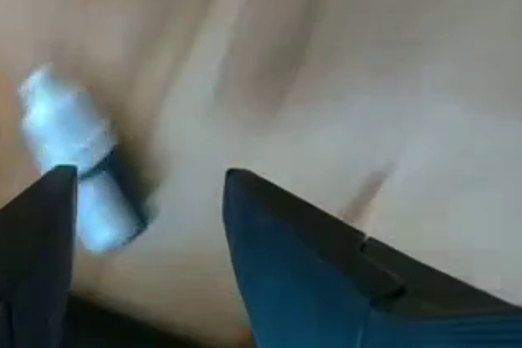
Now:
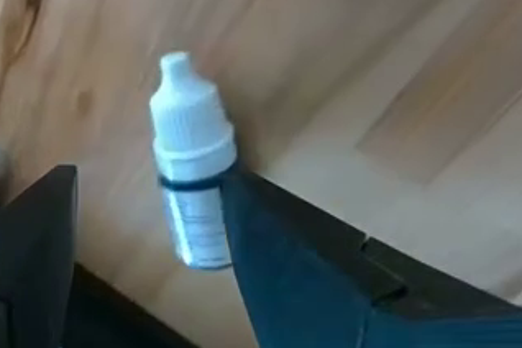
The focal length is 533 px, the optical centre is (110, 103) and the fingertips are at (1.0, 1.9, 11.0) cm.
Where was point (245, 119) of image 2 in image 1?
[116, 104]
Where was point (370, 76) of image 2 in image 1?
[198, 43]
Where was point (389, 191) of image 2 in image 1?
[249, 131]
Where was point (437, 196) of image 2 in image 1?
[285, 126]
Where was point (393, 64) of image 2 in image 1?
[212, 31]
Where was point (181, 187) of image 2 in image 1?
[84, 177]
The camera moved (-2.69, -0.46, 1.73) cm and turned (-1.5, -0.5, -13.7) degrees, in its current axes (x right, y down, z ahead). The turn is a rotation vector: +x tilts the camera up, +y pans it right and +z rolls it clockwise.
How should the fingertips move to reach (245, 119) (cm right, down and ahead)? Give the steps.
Match in image 1: (116, 104)
Lens distortion: small
Without the rotation = (116, 104) rotated by (1.5, 0.5, 13.7) degrees = (122, 92)
Shift in x = 122 - 245 = -123 px
Pixels from centre = 122 - 110 = 12 px
Depth = (focal length * move right - pixels from centre * move ahead) / shift = (533 * (-2.69) - 12 * 1.73) / (-123) = (-1433.77 - 20.76) / (-123) = -1454.53 / (-123) = 11.8 cm
Right of the camera = (x - centre x) * depth / focal length = (245 - 110) * 11.8 / 533 = 3.0 cm
Down from the camera = (y - centre y) * depth / focal length = (119 - 103) * 11.8 / 533 = 0.4 cm
Offset = (right, down, depth) - fingertips = (3.0, 0.4, 11.8) - (1.0, 1.9, 11.0) = (2.0, -1.5, 0.8) cm
Would closing now pinch that exact spot? maybe
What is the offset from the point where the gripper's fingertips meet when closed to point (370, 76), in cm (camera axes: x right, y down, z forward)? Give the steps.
Match in image 1: (198, 43)
Lens distortion: small
Without the rotation = (198, 43) rotated by (1.5, 0.5, 13.7) degrees = (216, 52)
Shift in x = 216 - 370 = -154 px
Pixels from centre = 216 - 110 = 106 px
Depth = (focal length * move right - pixels from centre * move ahead) / shift = (533 * (-2.69) - 106 * 1.73) / (-154) = (-1433.77 - 183.38) / (-154) = -1617.15 / (-154) = 10.5 cm
Right of the camera = (x - centre x) * depth / focal length = (370 - 110) * 10.5 / 533 = 5.1 cm
Down from the camera = (y - centre y) * depth / focal length = (76 - 103) * 10.5 / 533 = -0.5 cm
Offset = (right, down, depth) - fingertips = (5.1, -0.5, 10.5) - (1.0, 1.9, 11.0) = (4.1, -2.4, -0.5) cm
Would closing now pinch that exact spot? no
